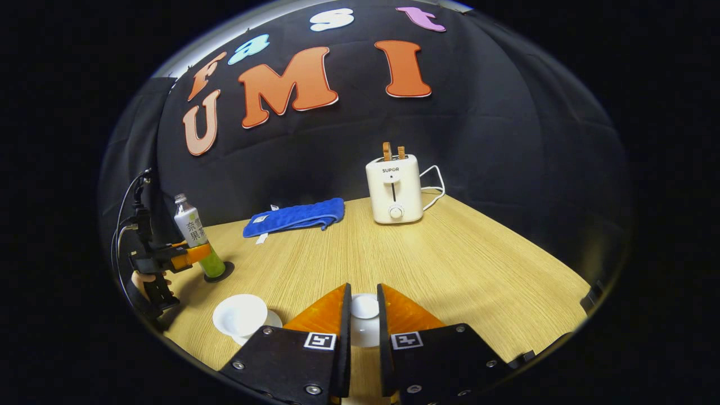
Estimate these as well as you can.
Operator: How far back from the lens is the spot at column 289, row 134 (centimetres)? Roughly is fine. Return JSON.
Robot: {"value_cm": 54}
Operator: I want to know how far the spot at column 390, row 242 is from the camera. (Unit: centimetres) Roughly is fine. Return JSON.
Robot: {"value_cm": 35}
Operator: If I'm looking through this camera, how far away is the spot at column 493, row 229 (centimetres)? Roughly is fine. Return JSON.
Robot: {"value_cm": 29}
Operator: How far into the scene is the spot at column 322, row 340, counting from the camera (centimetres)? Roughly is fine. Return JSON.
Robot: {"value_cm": 6}
